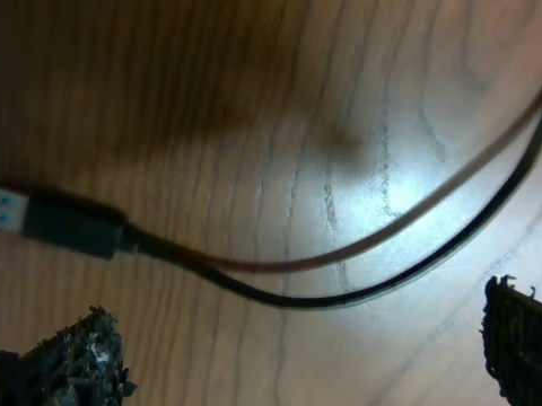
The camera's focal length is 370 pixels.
Operator: checking depth order, the point at (42, 218) or the point at (124, 353) nearer the camera?
A) the point at (42, 218)
B) the point at (124, 353)
Robot: A
Operator: Which of the point at (378, 201) and the point at (534, 312) is at the greater distance from the camera?
A) the point at (378, 201)
B) the point at (534, 312)
Robot: A
Operator: How far away does the point at (84, 305) sit from the point where this was shot?
A) 13.3 cm
B) 8.6 cm
Robot: A
